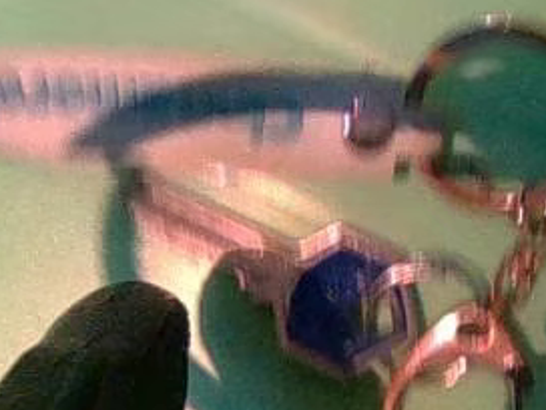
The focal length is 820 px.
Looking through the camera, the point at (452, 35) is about 0.112 metres away.
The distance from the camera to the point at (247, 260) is 0.115 metres.
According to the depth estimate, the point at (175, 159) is 0.117 metres from the camera.
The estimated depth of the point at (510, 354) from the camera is 0.109 metres.
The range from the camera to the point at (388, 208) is 0.114 metres.
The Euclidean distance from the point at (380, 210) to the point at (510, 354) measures 0.027 metres.
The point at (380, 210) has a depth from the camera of 0.114 metres.
